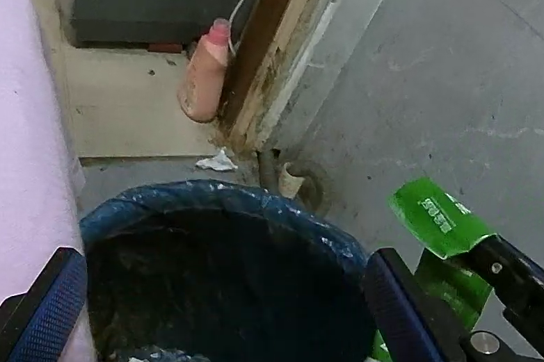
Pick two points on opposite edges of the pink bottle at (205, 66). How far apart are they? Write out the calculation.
Real size ≈ 23.5 cm
Edges: (193, 120), (216, 19)
Size in the image = sqrt((216 - 193)^2 + (120 - 19)^2) = 104 px
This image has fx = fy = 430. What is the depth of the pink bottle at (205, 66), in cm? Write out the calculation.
Distance from the camera = focal length * real size / size in the image = 430 * 23.5 / 104 = 97.2 cm
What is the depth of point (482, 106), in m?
0.547
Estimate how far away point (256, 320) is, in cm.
38.8
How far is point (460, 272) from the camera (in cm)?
17.4
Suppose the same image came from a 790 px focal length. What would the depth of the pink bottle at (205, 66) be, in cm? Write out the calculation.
Distance from the camera = focal length * real size / size in the image = 790 * 23.5 / 104 = 178.5 cm
